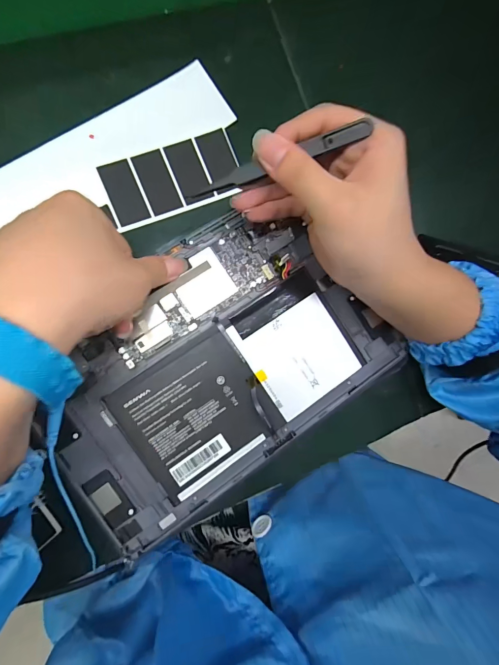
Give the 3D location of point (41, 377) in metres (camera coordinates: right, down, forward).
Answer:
(-0.083, 0.018, 0.134)

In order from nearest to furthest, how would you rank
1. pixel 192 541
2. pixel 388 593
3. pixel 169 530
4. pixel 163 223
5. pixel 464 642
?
pixel 464 642
pixel 388 593
pixel 169 530
pixel 163 223
pixel 192 541

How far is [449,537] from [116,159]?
366 mm

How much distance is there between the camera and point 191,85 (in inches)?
10.62

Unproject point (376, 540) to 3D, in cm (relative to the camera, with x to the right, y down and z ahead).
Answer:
(8.9, 14.7, 23.6)

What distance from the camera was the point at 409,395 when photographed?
0.988 feet

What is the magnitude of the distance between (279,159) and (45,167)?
0.185 metres

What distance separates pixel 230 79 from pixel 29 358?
27.2 centimetres

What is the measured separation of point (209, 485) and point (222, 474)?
1.2 cm

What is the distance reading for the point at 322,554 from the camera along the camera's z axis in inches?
9.78

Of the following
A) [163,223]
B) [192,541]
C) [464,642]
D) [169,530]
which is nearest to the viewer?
[464,642]

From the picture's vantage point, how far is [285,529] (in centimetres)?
27.8

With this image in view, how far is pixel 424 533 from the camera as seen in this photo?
0.770 ft

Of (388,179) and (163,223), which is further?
(163,223)

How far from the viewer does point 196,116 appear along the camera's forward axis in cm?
27.0

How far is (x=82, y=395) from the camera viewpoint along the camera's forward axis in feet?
0.748

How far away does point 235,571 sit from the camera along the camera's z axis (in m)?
0.298

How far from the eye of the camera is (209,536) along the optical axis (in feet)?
1.038

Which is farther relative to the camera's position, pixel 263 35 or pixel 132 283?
pixel 263 35

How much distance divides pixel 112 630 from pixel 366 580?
21.2 cm

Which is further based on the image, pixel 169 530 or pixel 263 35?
pixel 263 35

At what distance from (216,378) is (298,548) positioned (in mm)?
149

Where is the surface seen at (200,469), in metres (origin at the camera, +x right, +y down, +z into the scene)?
(-0.035, 0.098, 0.238)
